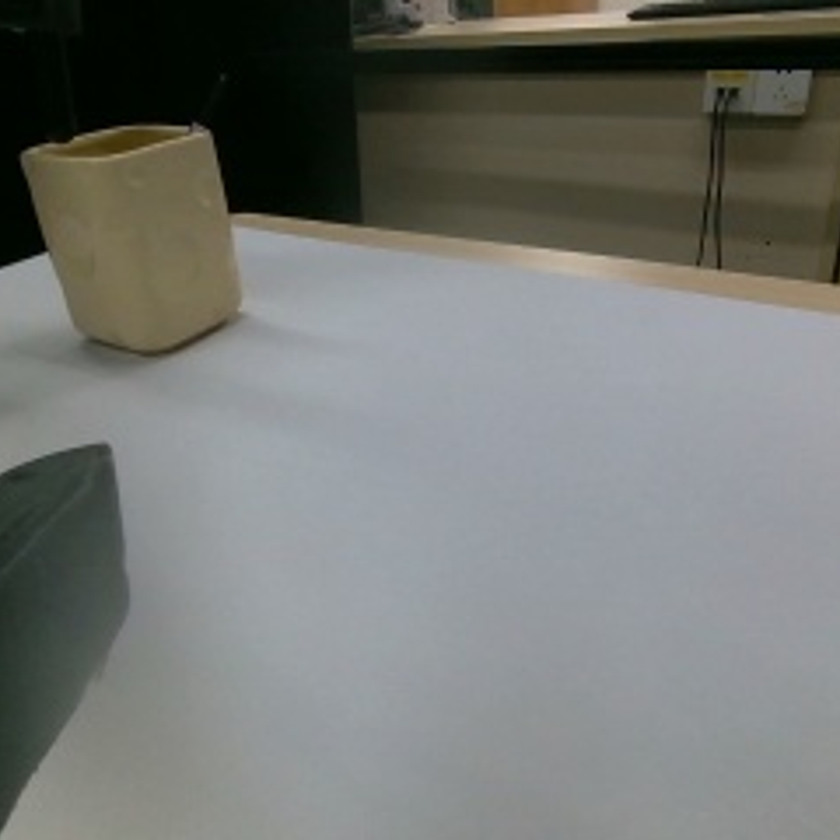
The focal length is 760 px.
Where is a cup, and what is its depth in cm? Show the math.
Location: (127, 183)
Edges: (53, 260), (226, 217)
Size in pixels = √((226 − 53)² + (260 − 217)²) = 178 px
Real size ≈ 9.6 cm
Distance = focal length × real size ÷ size in pixels = 760 × 9.6 ÷ 178 = 41.0 cm
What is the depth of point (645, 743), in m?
0.19
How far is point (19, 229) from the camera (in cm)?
97.5
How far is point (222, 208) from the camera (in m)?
0.42
